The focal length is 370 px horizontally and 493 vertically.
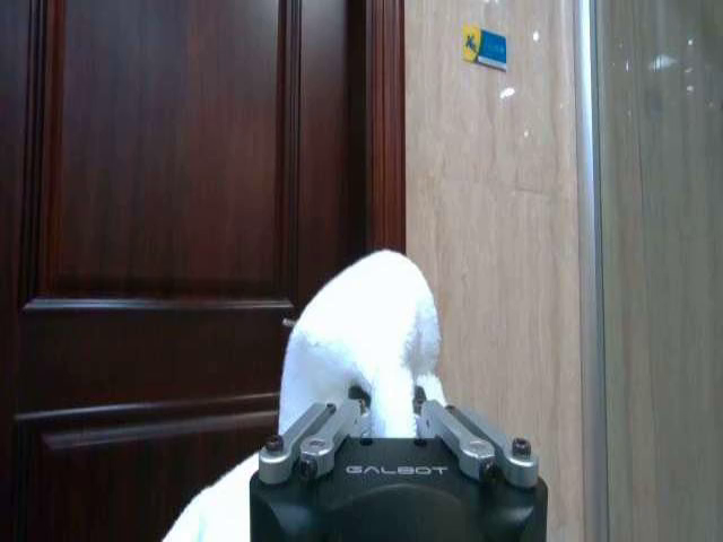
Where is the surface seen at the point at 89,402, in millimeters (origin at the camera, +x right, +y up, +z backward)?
(-479, -170, -632)

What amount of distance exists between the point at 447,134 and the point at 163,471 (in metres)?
0.754

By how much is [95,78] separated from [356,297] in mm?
701

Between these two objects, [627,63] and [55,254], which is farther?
[627,63]

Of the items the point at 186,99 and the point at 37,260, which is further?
the point at 186,99

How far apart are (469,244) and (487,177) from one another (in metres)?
0.127

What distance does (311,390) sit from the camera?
0.227m

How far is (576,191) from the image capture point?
0.919 metres

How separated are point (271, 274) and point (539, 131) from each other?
0.682 metres

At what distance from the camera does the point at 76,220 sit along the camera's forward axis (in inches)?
25.07

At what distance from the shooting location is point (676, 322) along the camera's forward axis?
1.029m

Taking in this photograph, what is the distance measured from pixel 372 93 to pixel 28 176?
0.611 m

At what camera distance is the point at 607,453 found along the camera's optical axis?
0.862m

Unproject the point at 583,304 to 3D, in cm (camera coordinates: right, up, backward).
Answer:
(53.8, -5.9, -89.8)

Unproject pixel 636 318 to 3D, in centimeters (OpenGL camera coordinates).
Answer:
(71.3, -9.2, -95.5)

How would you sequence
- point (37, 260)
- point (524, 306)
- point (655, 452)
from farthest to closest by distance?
1. point (655, 452)
2. point (524, 306)
3. point (37, 260)

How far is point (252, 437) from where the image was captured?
0.722 m

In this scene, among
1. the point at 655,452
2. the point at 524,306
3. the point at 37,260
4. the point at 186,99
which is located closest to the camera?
the point at 37,260

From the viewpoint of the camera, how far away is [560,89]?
918 mm

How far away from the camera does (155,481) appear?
663mm

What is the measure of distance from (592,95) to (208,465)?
1.089 m

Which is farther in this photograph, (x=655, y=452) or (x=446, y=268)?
(x=655, y=452)

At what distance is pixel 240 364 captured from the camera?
720mm
